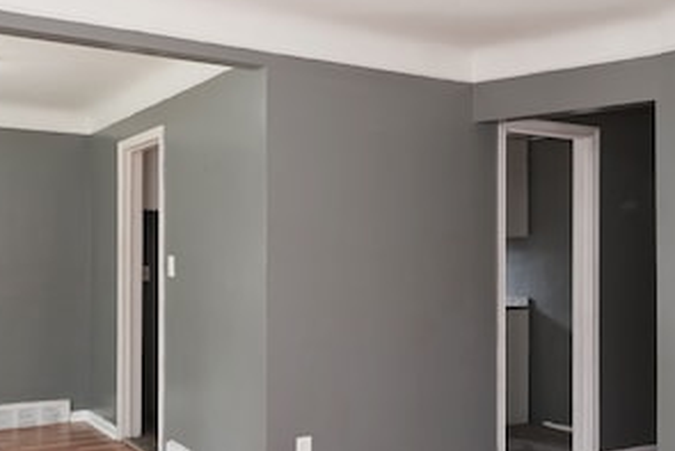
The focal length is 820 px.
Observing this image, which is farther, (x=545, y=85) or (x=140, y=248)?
(x=140, y=248)

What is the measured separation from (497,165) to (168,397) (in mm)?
2299

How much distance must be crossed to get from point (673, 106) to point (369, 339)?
1.76 metres

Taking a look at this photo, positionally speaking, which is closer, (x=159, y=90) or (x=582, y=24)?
(x=582, y=24)

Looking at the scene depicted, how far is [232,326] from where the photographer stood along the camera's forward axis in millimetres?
4038

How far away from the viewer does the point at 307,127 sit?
3904mm

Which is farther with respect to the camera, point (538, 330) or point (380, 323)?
point (538, 330)

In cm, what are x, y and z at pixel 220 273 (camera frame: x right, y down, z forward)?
(-60, 25, 417)

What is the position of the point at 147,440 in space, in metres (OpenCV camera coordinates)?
(-1.28, 1.45, 5.40)

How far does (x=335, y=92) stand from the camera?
3992mm

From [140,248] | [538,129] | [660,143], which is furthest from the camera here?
[140,248]

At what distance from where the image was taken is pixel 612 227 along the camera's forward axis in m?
5.10

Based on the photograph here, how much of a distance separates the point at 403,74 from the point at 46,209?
3.21 metres

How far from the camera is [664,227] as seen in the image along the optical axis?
12.3 feet

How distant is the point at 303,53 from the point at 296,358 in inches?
56.1

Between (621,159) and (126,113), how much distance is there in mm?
3212

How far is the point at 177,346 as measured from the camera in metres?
4.64

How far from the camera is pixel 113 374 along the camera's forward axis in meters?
5.69

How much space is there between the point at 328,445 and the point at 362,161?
1.39 metres

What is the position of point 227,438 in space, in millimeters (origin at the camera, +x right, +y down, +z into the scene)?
(-554, 1074, 4033)

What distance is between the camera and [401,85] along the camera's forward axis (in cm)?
419

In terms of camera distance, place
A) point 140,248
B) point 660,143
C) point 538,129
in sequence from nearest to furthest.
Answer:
point 660,143 → point 538,129 → point 140,248

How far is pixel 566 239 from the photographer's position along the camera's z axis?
231 inches
